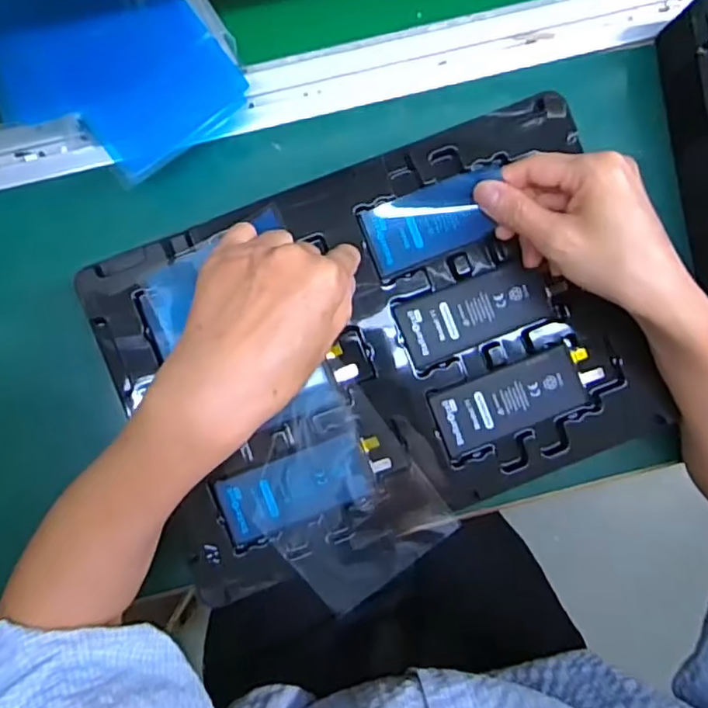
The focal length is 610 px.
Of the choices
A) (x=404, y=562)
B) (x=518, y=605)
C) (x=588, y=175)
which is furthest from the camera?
(x=518, y=605)

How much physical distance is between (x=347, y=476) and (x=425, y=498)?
0.174ft

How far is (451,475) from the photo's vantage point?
39.5cm

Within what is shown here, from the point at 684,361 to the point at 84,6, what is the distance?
0.424 meters

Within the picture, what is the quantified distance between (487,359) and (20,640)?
0.310m

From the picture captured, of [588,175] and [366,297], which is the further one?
[366,297]

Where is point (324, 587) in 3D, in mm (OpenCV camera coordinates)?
(-18, 148, 387)

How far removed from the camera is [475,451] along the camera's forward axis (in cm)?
39.5

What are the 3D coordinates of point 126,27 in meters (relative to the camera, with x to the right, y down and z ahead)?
(-0.143, -0.205, 0.384)

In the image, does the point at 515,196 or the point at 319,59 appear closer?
the point at 515,196

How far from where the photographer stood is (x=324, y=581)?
1.269ft

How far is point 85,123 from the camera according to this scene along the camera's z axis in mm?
386

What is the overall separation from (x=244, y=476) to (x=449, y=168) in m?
0.237

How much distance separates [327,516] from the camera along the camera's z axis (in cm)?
39.0

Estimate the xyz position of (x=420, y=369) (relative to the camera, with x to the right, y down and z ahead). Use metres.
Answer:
(0.043, 0.010, 0.393)

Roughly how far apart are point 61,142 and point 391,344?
27.2 centimetres

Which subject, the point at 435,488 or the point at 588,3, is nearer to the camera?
the point at 435,488

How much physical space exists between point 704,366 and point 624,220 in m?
0.098

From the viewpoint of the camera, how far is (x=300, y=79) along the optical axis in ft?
1.424

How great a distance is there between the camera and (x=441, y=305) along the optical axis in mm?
396

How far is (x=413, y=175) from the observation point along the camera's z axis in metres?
0.393

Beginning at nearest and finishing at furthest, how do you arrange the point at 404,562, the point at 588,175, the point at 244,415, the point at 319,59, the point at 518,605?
the point at 244,415 → the point at 588,175 → the point at 404,562 → the point at 319,59 → the point at 518,605

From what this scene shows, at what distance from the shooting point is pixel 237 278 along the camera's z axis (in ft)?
0.979
